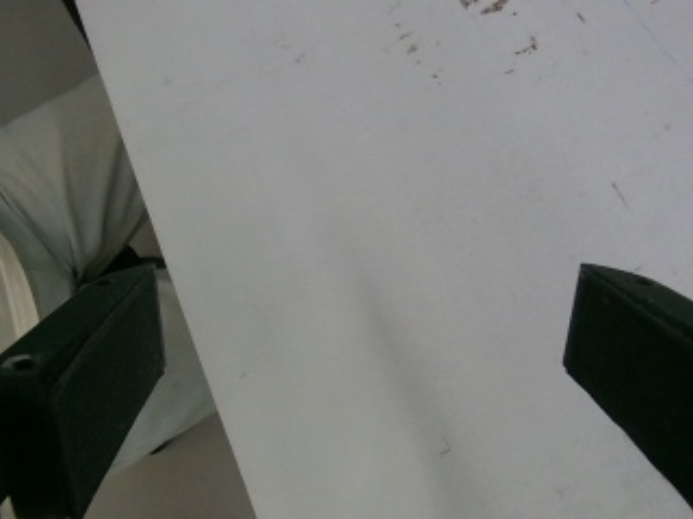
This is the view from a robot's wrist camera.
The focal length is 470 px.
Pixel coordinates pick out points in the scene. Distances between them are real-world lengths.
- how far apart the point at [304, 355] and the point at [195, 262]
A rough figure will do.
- 8 cm.
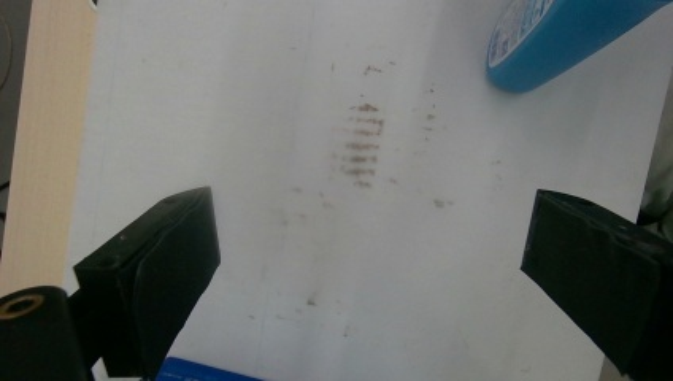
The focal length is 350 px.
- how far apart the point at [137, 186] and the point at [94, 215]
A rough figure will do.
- 5 cm.
